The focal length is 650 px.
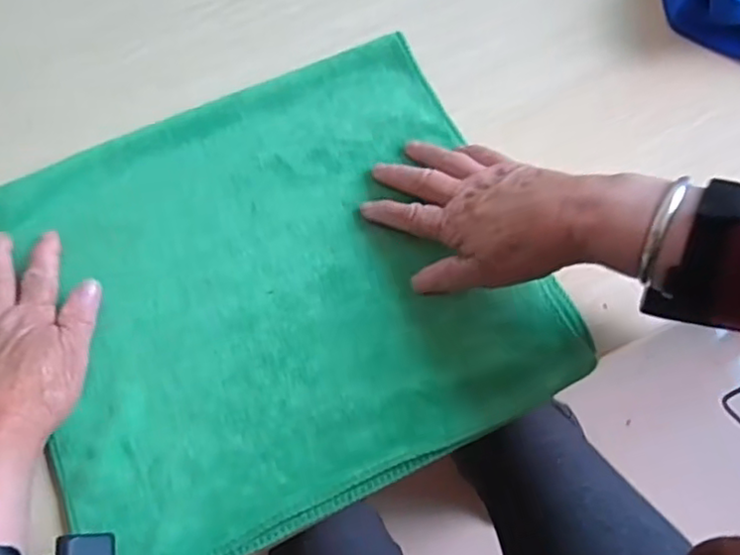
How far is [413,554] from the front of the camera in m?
0.918

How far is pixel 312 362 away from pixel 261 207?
12.5 cm

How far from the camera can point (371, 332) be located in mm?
419

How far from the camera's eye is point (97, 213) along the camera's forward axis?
48.4cm

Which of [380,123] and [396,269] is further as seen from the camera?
[380,123]

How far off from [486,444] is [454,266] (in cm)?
31.0

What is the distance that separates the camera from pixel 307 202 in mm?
471

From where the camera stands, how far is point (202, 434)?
40.2cm

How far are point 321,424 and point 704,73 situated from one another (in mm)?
391

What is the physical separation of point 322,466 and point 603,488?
0.309m

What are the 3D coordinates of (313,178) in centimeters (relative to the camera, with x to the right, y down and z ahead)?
(-3.9, -7.0, 48.0)

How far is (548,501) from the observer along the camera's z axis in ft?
1.882

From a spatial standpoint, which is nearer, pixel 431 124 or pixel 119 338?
pixel 119 338

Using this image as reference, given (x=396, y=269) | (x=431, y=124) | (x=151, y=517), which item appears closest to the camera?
(x=151, y=517)

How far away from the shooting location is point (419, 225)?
0.425 m

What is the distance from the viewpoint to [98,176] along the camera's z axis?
19.59 inches

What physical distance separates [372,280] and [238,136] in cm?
16.1

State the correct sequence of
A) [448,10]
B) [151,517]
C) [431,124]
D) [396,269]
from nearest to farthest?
1. [151,517]
2. [396,269]
3. [431,124]
4. [448,10]

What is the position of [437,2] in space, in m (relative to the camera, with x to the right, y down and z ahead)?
(0.061, -0.239, 0.582)

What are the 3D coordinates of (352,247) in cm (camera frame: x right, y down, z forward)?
(-1.1, -2.0, 45.0)

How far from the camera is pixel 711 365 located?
767mm

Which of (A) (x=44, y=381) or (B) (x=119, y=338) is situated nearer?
(A) (x=44, y=381)

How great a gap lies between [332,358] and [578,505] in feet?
0.964
